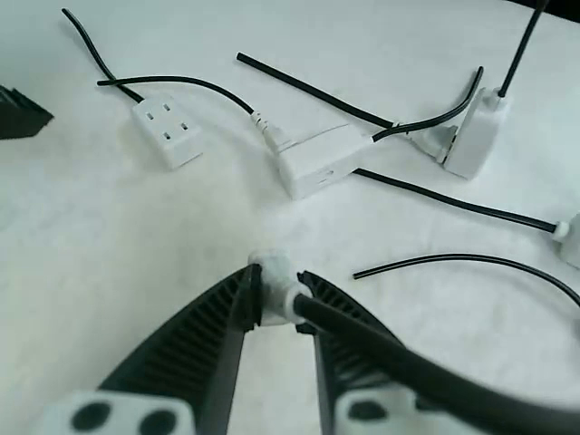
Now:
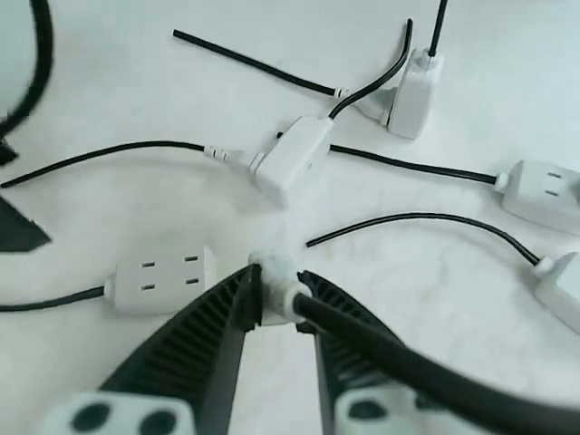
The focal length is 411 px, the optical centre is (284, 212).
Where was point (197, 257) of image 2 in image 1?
hidden
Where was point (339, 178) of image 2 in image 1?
[391, 211]
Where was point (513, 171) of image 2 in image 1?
[574, 221]
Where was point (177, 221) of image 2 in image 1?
[225, 237]
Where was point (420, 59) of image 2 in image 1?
[488, 98]
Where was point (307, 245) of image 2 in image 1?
[354, 276]
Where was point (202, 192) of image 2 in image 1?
[252, 211]
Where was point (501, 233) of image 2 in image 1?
[558, 283]
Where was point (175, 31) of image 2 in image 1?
[239, 54]
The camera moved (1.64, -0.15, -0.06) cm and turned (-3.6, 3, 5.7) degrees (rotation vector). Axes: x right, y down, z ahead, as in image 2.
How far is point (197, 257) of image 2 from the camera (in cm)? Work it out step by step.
Same point in image 1: hidden, so can't triangulate
Depth by eye ≈ 22.0 cm
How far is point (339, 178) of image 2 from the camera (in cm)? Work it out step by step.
Same point in image 1: (391, 211)
Lens distortion: small
With the camera's turn undone = (391, 211) rotated by (3.6, -3, -5.7) degrees = (367, 176)
Parallax in x = 367 − 339 = 28 px
Pixels from centre = 367 − 284 = 83 px
Depth = (focal length × move right − pixels from centre × move ahead) ÷ parallax = (411 × 1.64 − 83 × (-0.06)) ÷ 28 = (674.04 − (-4.98)) ÷ 28 = 679.02 ÷ 28 = 24.3 cm
